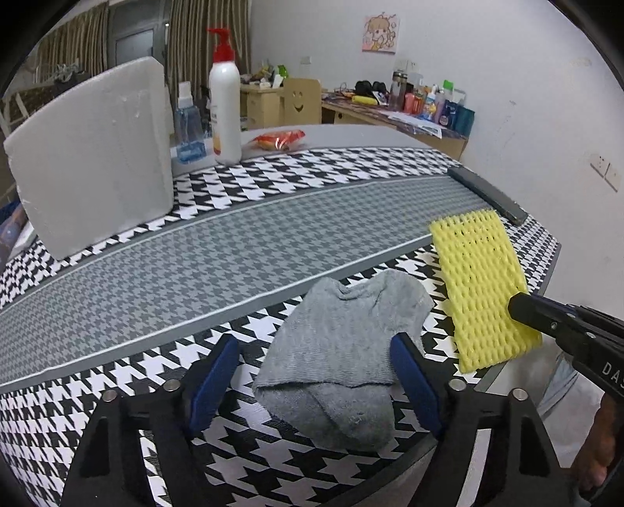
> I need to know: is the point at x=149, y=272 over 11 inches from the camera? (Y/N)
N.
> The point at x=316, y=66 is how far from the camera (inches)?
Roughly 59.2 inches.
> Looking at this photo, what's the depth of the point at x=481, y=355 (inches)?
Roughly 4.8 inches.
